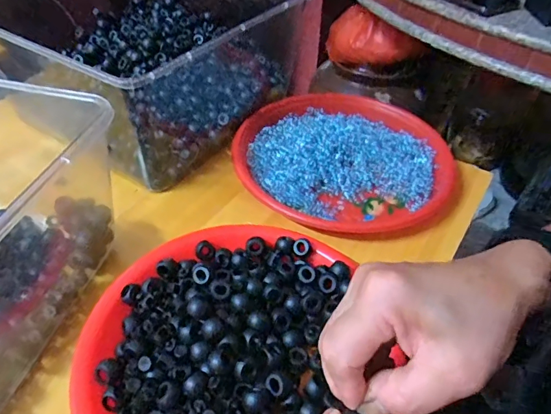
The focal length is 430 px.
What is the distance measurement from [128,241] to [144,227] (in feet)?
0.073

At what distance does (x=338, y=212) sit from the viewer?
0.450 metres

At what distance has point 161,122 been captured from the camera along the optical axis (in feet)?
1.593

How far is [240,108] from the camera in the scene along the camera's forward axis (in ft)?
1.714

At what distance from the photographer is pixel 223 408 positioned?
0.949 feet

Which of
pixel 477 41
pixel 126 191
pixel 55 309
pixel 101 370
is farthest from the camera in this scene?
pixel 477 41

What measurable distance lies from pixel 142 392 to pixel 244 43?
457mm

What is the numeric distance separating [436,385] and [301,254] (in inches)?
7.53

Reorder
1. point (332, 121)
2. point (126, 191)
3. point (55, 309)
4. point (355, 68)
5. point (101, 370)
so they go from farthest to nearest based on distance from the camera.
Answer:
1. point (355, 68)
2. point (332, 121)
3. point (126, 191)
4. point (55, 309)
5. point (101, 370)

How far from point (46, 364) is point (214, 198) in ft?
0.716

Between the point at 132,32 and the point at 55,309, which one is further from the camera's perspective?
the point at 132,32

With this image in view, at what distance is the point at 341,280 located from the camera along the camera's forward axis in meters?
0.353

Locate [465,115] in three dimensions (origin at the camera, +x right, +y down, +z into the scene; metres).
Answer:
(0.494, -0.237, 1.133)

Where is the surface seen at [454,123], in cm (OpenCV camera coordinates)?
(48.0, -22.4, 116.9)

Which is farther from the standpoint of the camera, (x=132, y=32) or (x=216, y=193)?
(x=132, y=32)

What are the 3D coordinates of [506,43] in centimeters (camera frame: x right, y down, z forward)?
(32.3, -22.8, 60.7)

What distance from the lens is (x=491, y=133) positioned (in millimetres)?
1159

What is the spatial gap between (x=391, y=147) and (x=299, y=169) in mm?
126

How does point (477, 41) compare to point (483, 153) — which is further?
point (483, 153)

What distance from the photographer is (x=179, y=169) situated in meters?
0.470

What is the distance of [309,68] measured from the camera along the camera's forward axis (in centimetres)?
130.7

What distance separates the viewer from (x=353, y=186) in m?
0.473

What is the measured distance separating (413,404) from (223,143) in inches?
14.67
